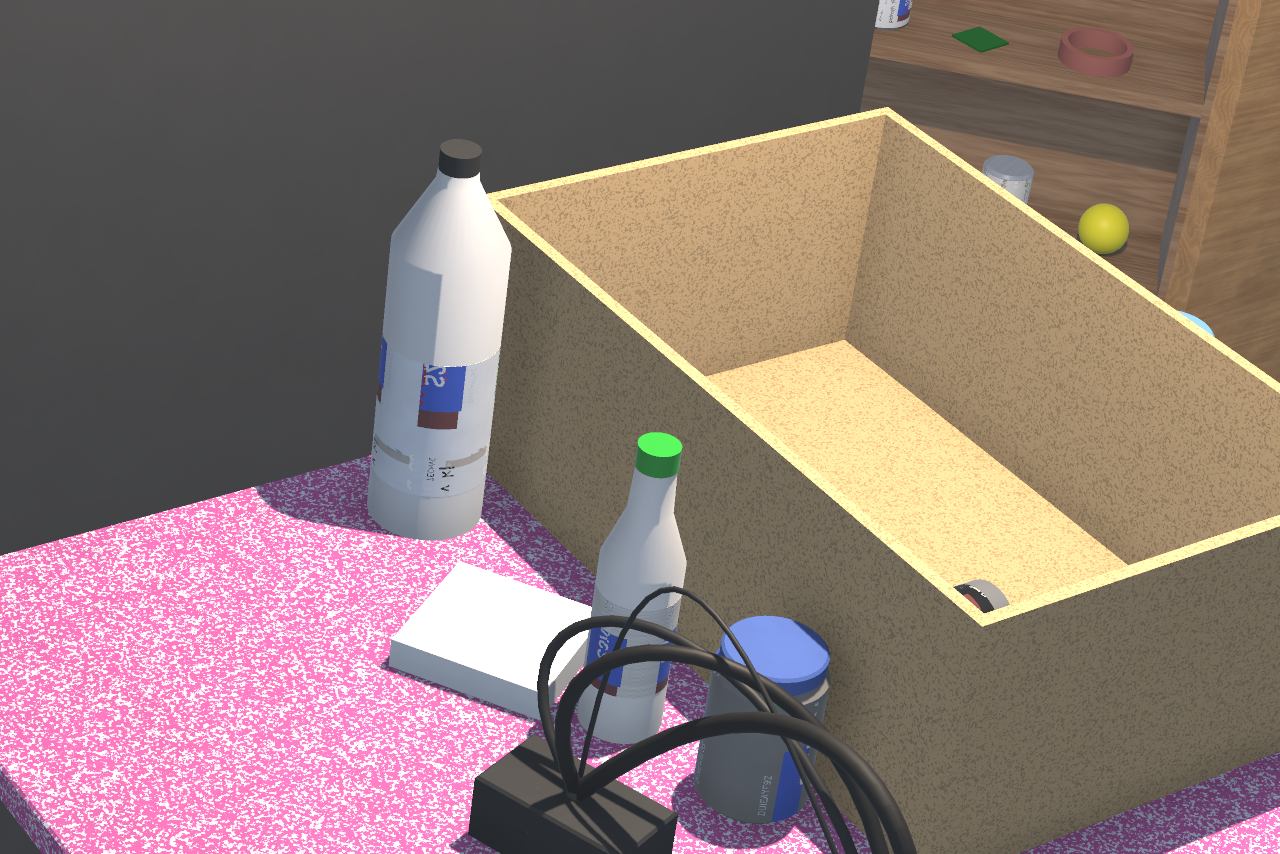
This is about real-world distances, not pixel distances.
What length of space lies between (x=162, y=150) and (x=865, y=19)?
0.75 m

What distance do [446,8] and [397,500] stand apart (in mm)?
519

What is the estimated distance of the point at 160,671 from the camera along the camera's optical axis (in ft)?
7.22

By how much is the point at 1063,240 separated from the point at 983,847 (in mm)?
539

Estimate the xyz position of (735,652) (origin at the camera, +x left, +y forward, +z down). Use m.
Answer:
(-0.063, 2.089, 0.150)

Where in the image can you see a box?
(491, 639)

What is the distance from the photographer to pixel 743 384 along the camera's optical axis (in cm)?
261.1

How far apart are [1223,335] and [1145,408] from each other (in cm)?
131.7

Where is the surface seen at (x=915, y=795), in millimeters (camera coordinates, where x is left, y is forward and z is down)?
(-183, 2083, 244)

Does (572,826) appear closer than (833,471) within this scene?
Yes

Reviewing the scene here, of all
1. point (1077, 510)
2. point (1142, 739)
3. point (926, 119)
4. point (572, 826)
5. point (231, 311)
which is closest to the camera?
point (572, 826)

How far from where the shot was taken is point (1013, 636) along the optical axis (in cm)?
200.8

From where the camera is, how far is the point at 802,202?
2.57 meters

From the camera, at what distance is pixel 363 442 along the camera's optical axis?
2881mm

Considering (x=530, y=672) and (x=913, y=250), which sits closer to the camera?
(x=530, y=672)

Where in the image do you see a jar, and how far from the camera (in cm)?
[760,761], 210.2 cm

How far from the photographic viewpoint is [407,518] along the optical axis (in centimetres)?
236.3

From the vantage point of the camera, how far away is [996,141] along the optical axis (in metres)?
4.17

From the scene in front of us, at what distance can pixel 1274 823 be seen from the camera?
2.21 meters
